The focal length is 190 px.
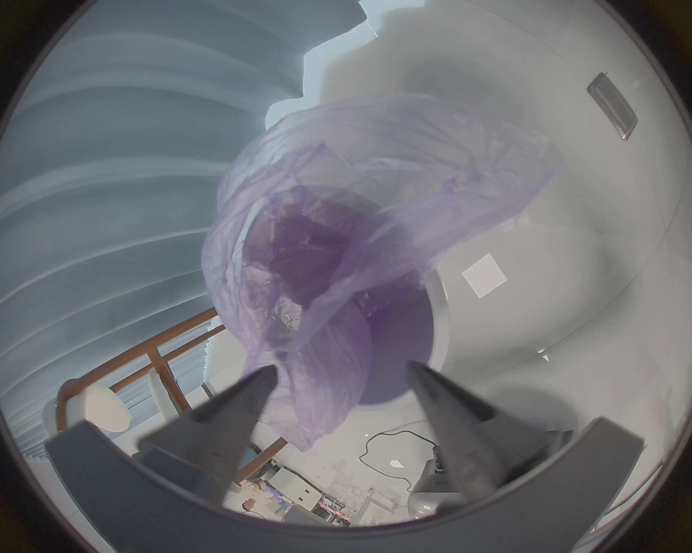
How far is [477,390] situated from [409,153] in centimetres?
51.7

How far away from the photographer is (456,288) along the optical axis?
12.10 inches

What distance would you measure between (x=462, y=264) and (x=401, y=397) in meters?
0.255

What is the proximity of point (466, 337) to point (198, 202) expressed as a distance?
0.713 m

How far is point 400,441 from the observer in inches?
18.65

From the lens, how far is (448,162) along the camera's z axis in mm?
253

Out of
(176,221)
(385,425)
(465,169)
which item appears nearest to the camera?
(465,169)

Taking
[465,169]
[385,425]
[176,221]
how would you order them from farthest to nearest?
[385,425] > [176,221] > [465,169]

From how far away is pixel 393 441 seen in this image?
49.0 centimetres

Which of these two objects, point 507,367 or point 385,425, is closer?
point 507,367

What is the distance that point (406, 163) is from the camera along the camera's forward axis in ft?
0.931

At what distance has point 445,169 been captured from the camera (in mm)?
259

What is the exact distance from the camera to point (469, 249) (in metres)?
0.279

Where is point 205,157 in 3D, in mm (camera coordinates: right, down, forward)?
(-284, -246, 285)

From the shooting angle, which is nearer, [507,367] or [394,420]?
[507,367]

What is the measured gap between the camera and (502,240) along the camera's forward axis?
24.6cm

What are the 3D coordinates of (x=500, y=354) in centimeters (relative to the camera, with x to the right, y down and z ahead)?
(31.2, 15.3, 28.9)

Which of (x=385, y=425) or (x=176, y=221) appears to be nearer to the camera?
(x=176, y=221)

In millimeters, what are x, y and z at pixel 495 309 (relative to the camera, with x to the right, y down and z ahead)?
(272, 58, 280)

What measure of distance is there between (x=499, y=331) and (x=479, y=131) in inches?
13.90

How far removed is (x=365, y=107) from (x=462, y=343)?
504 mm

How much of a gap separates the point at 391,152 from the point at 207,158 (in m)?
0.367

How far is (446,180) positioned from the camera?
0.262 metres
